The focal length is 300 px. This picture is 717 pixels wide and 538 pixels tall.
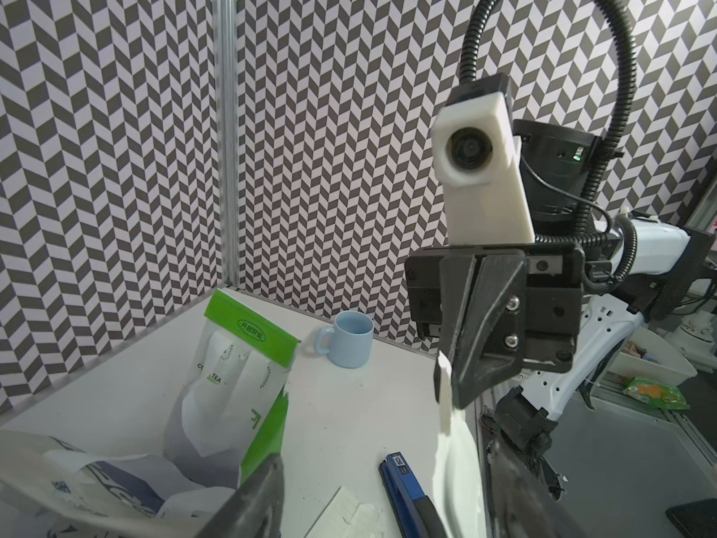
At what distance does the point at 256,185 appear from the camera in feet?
2.580

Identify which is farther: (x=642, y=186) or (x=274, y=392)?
(x=642, y=186)

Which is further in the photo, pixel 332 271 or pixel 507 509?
pixel 332 271

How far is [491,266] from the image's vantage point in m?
0.154

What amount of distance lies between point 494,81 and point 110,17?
1.981 feet

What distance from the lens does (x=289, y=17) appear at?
0.638 metres

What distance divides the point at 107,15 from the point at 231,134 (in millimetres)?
273

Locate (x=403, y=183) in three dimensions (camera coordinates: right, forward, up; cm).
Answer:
(10.6, 67.8, 17.5)

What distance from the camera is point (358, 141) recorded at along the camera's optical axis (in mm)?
679

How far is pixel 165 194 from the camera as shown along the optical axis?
2.117ft

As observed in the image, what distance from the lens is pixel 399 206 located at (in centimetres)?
69.7

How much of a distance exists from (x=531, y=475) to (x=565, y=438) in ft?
2.281

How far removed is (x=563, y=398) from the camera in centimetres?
41.7

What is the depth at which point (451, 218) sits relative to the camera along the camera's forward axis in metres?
0.180

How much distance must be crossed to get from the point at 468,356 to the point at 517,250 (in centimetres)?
6.7

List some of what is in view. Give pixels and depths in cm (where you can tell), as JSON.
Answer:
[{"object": "held receipt", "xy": [458, 455]}, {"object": "green bag", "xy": [243, 372], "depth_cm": 32.7}]

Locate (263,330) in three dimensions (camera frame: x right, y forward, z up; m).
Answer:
(-0.099, 0.322, -0.063)

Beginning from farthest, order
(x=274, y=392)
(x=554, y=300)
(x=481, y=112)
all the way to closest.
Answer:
(x=274, y=392)
(x=554, y=300)
(x=481, y=112)
